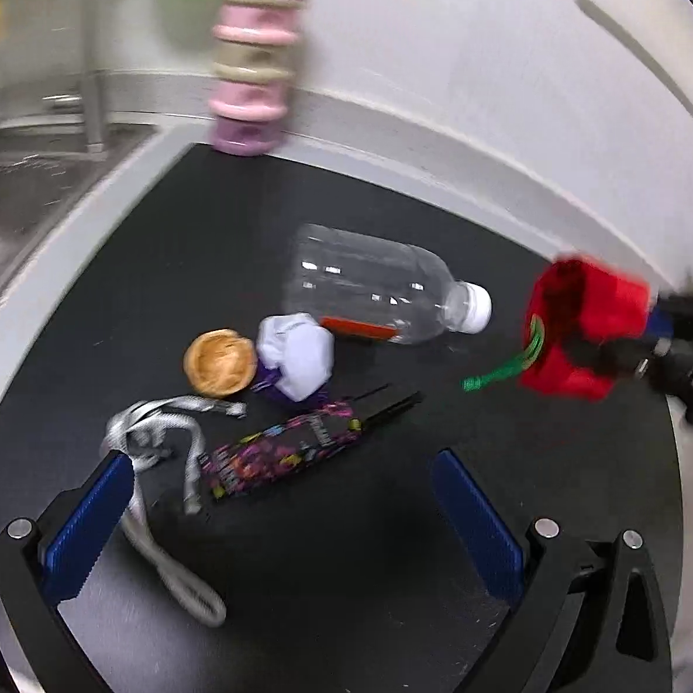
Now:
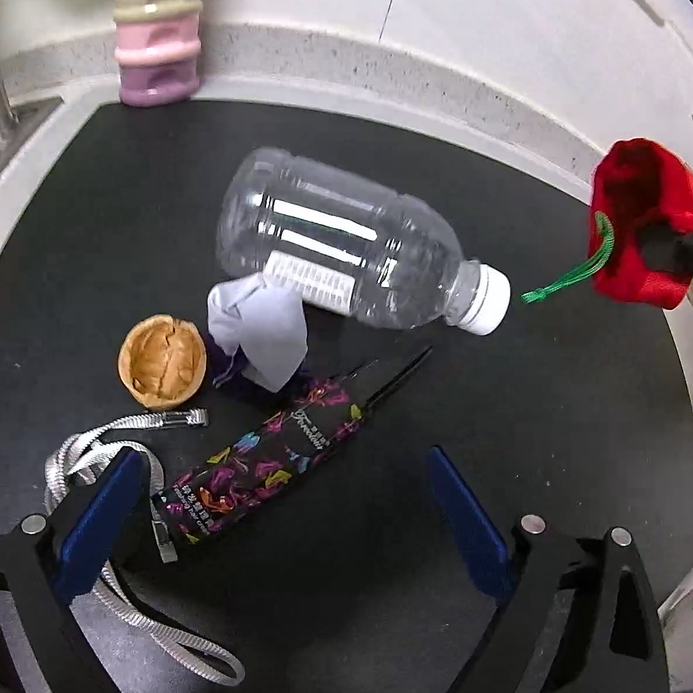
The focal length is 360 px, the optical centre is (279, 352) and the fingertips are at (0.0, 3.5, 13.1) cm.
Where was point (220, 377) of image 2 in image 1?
[260, 383]
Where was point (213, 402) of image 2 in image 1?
[251, 400]
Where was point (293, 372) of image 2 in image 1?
[314, 390]
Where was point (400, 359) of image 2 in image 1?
[400, 397]
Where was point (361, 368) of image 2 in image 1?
[369, 395]
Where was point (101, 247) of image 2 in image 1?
[183, 268]
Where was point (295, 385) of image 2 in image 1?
[313, 399]
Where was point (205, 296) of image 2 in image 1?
[259, 322]
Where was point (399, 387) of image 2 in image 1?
[395, 414]
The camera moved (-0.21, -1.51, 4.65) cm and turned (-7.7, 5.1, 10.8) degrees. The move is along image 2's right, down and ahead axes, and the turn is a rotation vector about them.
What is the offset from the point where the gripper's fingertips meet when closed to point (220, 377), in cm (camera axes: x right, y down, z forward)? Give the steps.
Same point in image 1: (260, 383)
Lens distortion: small
Corrected for the turn = (260, 383) rotated by (7.7, -5.1, -10.8) degrees = (230, 341)
Shift in y = 341 − 377 = -36 px
Pixels from centre = 341 − 352 = -11 px
Depth = (focal length × move down − pixels from centre × move ahead) / shift = (360 × (-1.51) − (-11) × 4.65) / (-36) = (-543.6 − (-51.15)) / (-36) = -492.45 / (-36) = 13.7 cm
Right of the camera = (x − centre x) × depth / focal length = (220 − 279) × 13.7 / 360 = -2.2 cm
Down from the camera = (y − centre y) × depth / focal length = (377 − 352) × 13.7 / 360 = 1.0 cm
From the fingertips = (right, down, depth) − fingertips = (-2.2, 1.0, 13.7) − (0.0, 3.5, 13.1) = (-2.2, -2.5, 0.6) cm
Would the fingertips close on that exact spot? no
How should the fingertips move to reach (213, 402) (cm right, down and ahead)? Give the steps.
Same point in image 1: (251, 400)
Lens distortion: small
Corrected for the turn = (251, 400) rotated by (7.7, -5.1, -10.8) degrees = (224, 359)
Shift in y = 359 − 402 = -43 px
Pixels from centre = 359 − 352 = 7 px
Depth = (focal length × move down − pixels from centre × move ahead) / shift = (360 × (-1.51) − 7 × 4.65) / (-43) = (-543.6 − 32.55) / (-43) = -576.15 / (-43) = 13.4 cm
Right of the camera = (x − centre x) × depth / focal length = (213 − 279) × 13.4 / 360 = -2.5 cm
Down from the camera = (y − centre y) × depth / focal length = (402 − 352) × 13.4 / 360 = 1.9 cm
From the fingertips = (right, down, depth) − fingertips = (-2.5, 1.9, 13.4) − (0.0, 3.5, 13.1) = (-2.5, -1.6, 0.3) cm
Would the fingertips close on that exact spot? maybe
